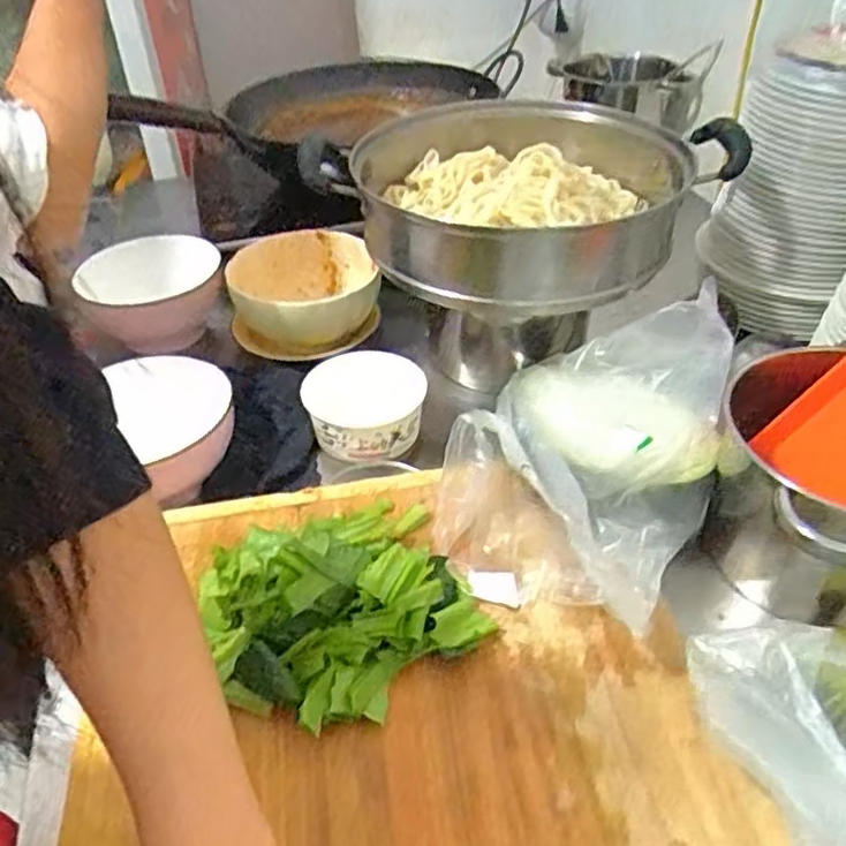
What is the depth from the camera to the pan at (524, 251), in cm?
69.8
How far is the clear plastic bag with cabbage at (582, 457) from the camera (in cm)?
55.5
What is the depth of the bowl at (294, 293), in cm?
79.7
